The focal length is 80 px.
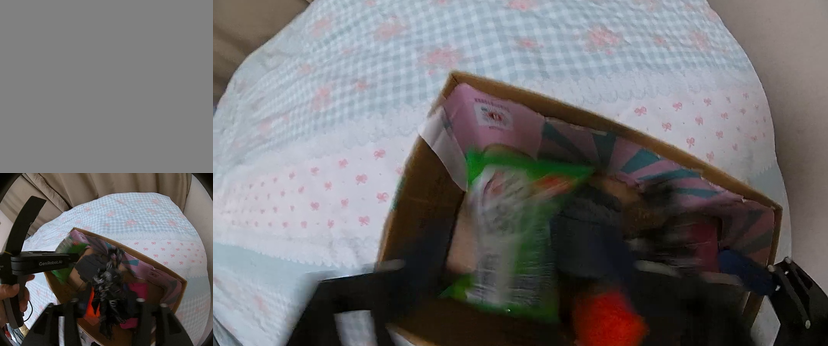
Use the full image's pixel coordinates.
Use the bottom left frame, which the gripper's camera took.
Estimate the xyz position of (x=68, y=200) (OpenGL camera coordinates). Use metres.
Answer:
(-0.357, 0.593, -0.527)

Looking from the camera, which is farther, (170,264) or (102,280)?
(170,264)

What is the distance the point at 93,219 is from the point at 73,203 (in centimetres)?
40.0

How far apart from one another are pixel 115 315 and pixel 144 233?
27.4cm

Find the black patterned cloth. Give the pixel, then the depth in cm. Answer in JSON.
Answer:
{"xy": [110, 281], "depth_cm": 9.6}

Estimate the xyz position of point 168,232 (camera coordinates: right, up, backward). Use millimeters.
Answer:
(228, 115, -224)

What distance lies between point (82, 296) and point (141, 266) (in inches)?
4.45

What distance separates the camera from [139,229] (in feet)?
0.88

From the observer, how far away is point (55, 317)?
0.06 meters

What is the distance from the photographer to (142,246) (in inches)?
9.42

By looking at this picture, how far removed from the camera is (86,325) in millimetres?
117

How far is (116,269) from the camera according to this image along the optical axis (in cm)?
11.3

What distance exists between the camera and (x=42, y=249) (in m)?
0.45

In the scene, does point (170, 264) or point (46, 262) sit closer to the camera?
point (46, 262)

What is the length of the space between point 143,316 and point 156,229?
0.30 m

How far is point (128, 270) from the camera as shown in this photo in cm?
21.3

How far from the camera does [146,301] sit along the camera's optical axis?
17.1 cm

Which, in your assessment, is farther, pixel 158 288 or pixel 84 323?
pixel 158 288

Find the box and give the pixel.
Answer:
[146, 255]
